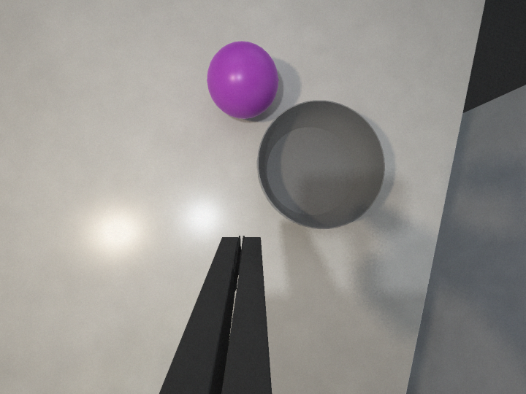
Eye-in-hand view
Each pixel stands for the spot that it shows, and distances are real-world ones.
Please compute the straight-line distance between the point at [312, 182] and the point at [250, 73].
About 132 mm
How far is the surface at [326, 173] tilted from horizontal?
About 0 degrees
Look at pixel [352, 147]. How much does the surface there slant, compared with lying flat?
About 56 degrees
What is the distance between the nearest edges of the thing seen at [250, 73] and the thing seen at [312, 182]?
About 16 mm
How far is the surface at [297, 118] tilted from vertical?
About 23 degrees
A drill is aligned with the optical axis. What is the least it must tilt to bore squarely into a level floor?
About 6 degrees
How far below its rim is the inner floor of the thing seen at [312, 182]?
About 43 mm
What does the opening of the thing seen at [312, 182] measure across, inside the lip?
About 125 mm
